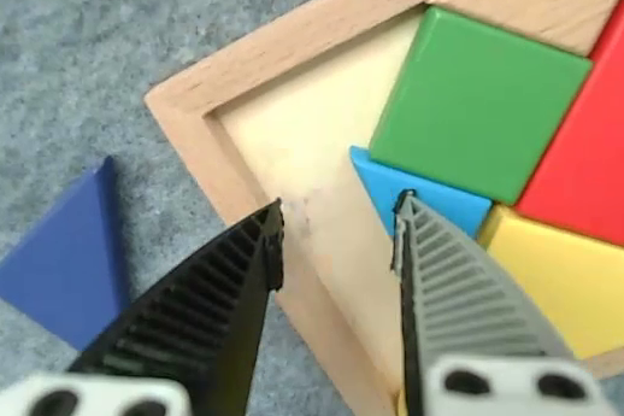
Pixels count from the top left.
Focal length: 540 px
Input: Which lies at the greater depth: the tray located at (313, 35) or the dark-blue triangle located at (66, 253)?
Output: dark-blue triangle
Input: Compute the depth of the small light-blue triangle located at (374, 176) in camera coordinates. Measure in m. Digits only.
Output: 0.123
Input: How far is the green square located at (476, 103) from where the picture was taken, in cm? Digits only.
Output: 11.3
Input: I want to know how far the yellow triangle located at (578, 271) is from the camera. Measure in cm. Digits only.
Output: 12.6
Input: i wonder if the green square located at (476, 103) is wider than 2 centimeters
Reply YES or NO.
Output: YES.
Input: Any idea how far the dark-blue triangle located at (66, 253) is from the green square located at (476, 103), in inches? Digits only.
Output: 4.0
